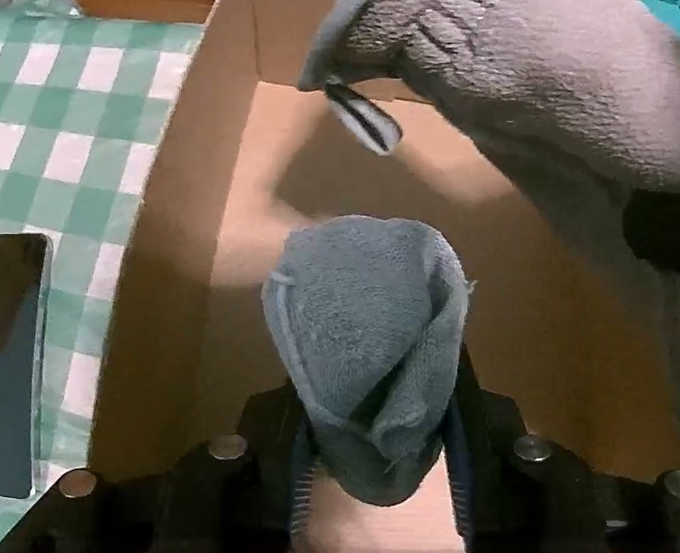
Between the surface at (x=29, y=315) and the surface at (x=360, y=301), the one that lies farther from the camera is the surface at (x=29, y=315).
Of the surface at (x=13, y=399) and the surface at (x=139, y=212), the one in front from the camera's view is the surface at (x=139, y=212).
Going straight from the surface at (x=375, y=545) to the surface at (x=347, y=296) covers 18.7 cm.
